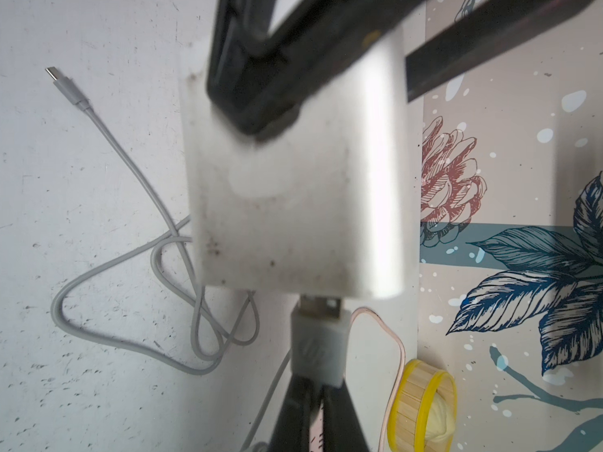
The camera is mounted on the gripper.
What's the distance to the point at (148,407) from the camera position? A rough figure will do. Tell me briefly.
=> I'd say 0.24 m.
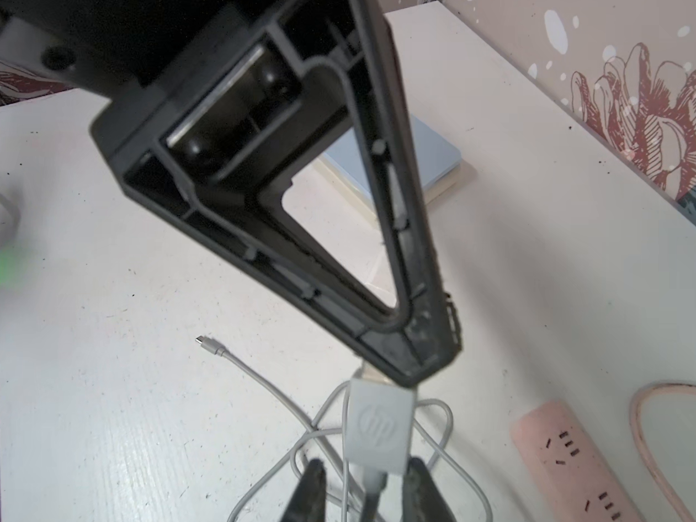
What's the distance to the point at (420,294) from the camera position? A rough figure will do. Tell me briefly.
=> I'd say 0.08 m.
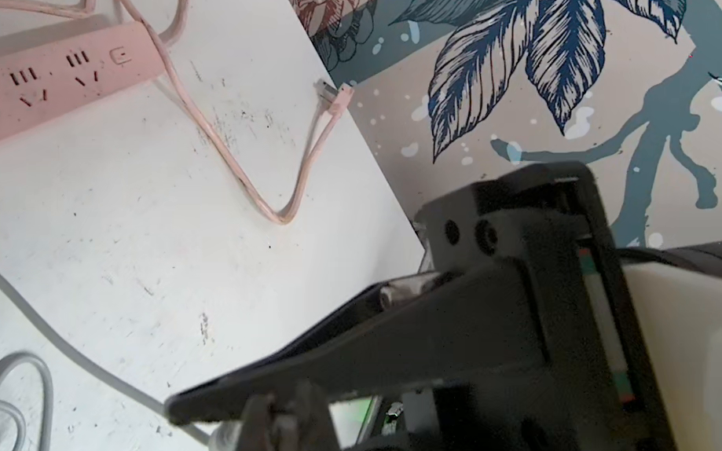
What's the distance to the point at (626,324) from the camera position? A rough figure will do. Tell me briefly.
=> I'd say 0.13 m.
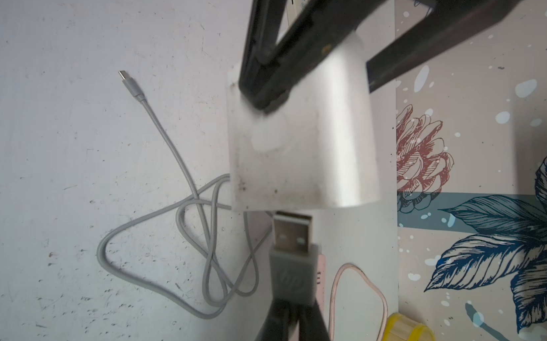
What's the distance to the point at (456,181) from the camera position? A rough figure will do. Tell me briefly.
=> I'd say 0.49 m.
